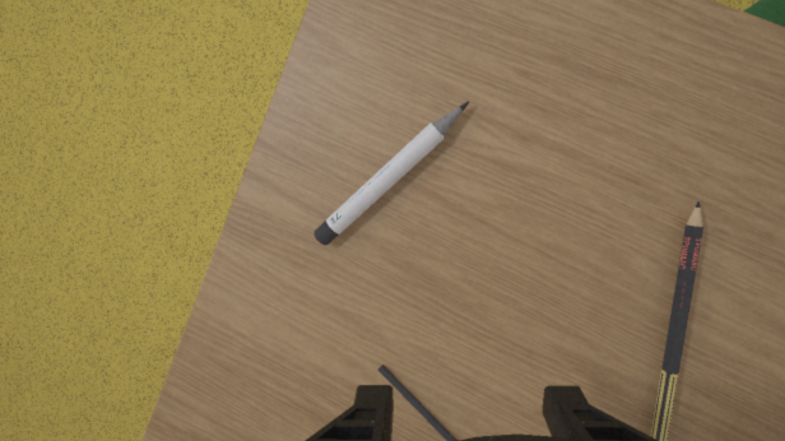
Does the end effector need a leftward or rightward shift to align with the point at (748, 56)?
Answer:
Right.
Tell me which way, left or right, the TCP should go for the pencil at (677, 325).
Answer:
Right.
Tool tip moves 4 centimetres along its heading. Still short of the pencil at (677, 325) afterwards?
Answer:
Yes.
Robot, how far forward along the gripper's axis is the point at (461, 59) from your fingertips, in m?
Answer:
Approximately 0.128 metres.
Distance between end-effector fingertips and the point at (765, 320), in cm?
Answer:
Approximately 17.2 centimetres.
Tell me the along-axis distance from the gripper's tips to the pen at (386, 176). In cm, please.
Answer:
Approximately 11.4 centimetres.
